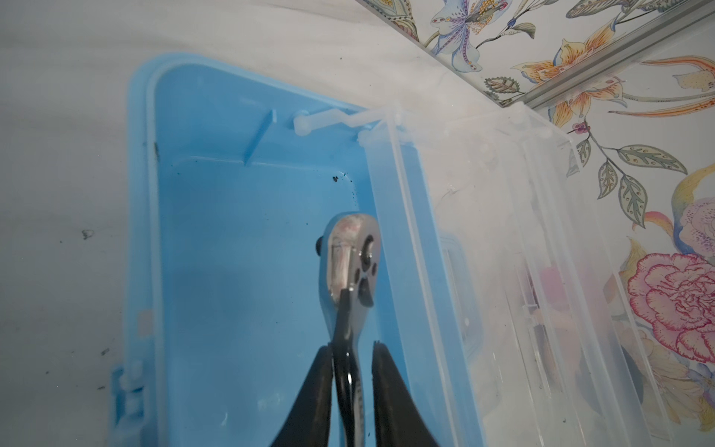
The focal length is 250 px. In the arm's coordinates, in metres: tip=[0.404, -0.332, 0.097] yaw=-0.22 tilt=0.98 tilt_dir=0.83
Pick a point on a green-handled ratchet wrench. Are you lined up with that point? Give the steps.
Green-handled ratchet wrench: pixel (350, 255)
Spot straight below the gripper: (273, 344)
Offset right in the image ≈ -0.009 m (measured in the arm's xy plane; from this camera angle, the point appears right of the landing spot)
Offset up in the image ≈ 0.035 m
Image right, in the arm's axes = (cos(yaw), sin(yaw)) = (cos(-0.22), sin(-0.22)) = (0.976, -0.218)
Image up, in the arm's axes = (-sin(yaw), cos(yaw)) = (0.218, 0.976)
Move = offset right * image right + offset up * image up = -0.009 * (0.976, -0.218) + 0.035 * (0.218, 0.976) = (-0.001, 0.036) m
Target = tip + move = (0.404, -0.332) + (-0.001, 0.036) = (0.403, -0.296) m
Distance to move = sqrt((-0.001)^2 + 0.036^2) = 0.036 m
Lined up (within 0.02 m)? 0.036 >= 0.02, so no
